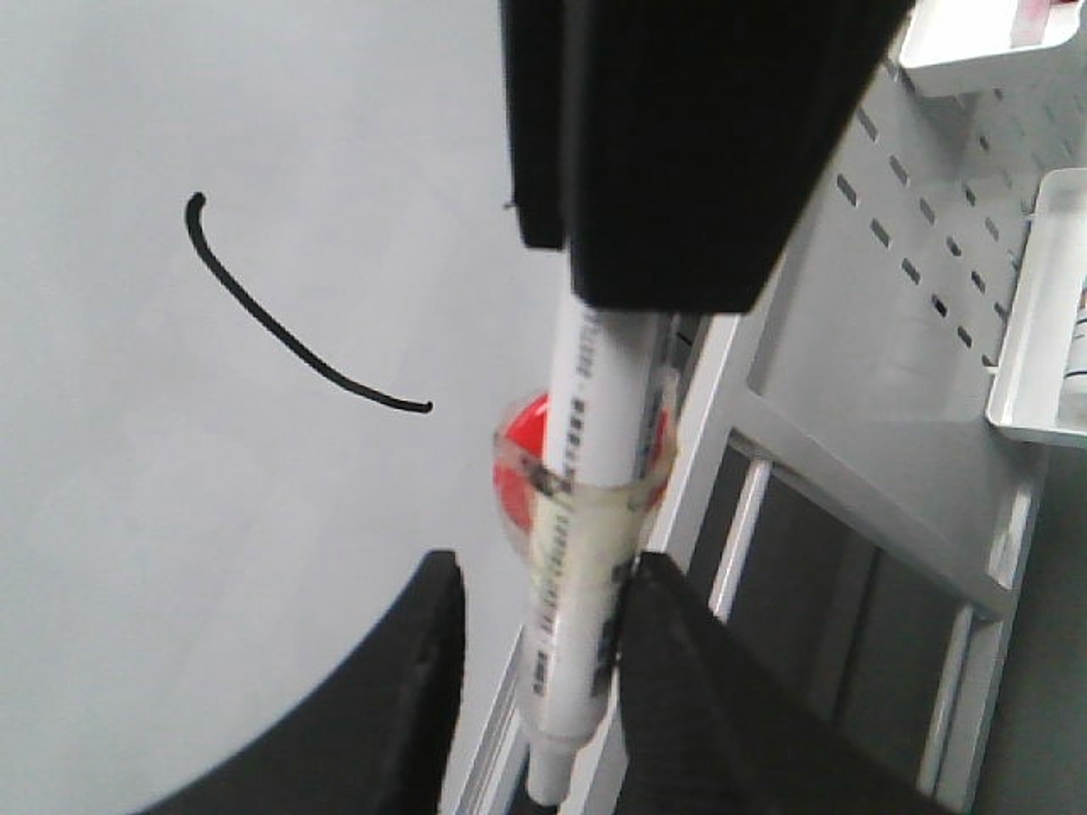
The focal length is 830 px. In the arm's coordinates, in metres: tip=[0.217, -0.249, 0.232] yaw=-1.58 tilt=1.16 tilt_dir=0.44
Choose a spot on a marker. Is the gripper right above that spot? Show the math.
Marker: at (586, 442)
Going straight down, the gripper lands at: (545, 612)
Gap right in the picture ≈ 0.021 m
Gap up in the picture ≈ 0.013 m
Picture right, in the arm's axes = (cos(yaw), sin(yaw)) = (cos(-1.58), sin(-1.58)) = (-0.009, -1.000)
Picture up, in the arm's axes = (-sin(yaw), cos(yaw)) = (1.000, -0.009)
Move = gap right × picture right + gap up × picture up = 0.021 × (-0.009, -1.000) + 0.013 × (1.000, -0.009) = (0.013, -0.021) m
New position = tip + move = (0.217, -0.249) + (0.013, -0.021) = (0.230, -0.270) m
Length of the move = √(0.013² + (-0.021)²) = 0.025 m
Lined up (within 0.02 m)? 0.025 ≥ 0.02, so no
